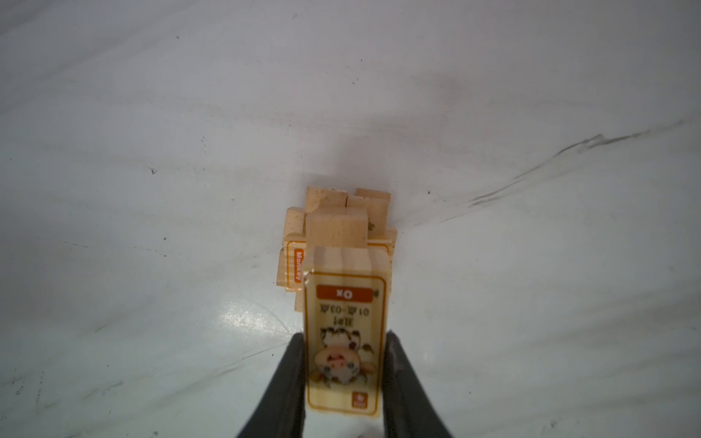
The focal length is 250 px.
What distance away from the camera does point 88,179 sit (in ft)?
0.671

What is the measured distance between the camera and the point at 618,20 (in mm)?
160

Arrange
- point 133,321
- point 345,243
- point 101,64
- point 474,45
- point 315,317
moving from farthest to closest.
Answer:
1. point 133,321
2. point 101,64
3. point 474,45
4. point 345,243
5. point 315,317

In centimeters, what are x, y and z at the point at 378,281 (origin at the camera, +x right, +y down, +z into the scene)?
(1.1, 2.2, 7.7)

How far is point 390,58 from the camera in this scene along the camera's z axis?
17.4 cm

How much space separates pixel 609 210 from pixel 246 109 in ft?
0.893

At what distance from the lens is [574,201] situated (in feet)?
0.574

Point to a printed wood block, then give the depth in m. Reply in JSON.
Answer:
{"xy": [345, 333], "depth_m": 0.082}

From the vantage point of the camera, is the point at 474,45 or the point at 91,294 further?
the point at 91,294

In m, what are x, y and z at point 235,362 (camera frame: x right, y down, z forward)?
(-0.093, 0.127, 0.214)

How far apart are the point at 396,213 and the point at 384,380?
11.8 cm

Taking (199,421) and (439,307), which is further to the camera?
(199,421)

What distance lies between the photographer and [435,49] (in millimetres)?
171

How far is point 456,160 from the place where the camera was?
178 mm

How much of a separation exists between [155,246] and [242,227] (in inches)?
3.11

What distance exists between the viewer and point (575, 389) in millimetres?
191

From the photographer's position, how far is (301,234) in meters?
0.140

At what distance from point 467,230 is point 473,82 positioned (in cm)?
9.9
